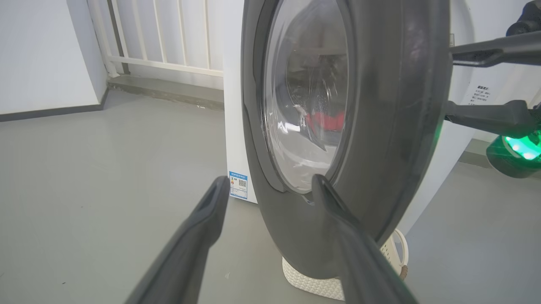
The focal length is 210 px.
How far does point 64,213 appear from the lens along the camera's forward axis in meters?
0.677

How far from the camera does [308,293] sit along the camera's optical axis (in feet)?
1.734

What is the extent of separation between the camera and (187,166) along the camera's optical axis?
3.070 feet

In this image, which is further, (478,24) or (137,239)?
(137,239)

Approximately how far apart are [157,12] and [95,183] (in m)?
1.144

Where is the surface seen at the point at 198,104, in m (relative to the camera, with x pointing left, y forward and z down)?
(0.528, 1.475, -0.422)

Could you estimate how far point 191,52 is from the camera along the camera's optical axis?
1.361 meters

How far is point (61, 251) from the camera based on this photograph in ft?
1.852

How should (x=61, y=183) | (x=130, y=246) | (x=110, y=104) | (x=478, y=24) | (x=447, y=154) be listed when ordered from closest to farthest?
(x=478, y=24) < (x=447, y=154) < (x=130, y=246) < (x=61, y=183) < (x=110, y=104)

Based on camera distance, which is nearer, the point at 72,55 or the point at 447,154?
the point at 447,154

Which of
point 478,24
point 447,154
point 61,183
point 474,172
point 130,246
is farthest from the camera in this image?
point 474,172

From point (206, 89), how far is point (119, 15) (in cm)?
75.1

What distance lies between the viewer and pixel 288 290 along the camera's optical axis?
0.533m

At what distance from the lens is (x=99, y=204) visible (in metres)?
0.719

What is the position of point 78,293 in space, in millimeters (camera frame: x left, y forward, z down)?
(480, 482, 326)

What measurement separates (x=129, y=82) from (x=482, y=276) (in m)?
2.208

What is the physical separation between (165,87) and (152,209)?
3.745 feet

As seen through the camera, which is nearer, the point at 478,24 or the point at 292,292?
the point at 478,24

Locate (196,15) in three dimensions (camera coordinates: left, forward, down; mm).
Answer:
(461, 1231, -906)

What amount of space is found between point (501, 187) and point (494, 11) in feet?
3.638

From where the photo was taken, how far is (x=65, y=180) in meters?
0.807

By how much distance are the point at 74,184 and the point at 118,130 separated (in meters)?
0.473

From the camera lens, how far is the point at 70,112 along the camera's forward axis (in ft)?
4.377
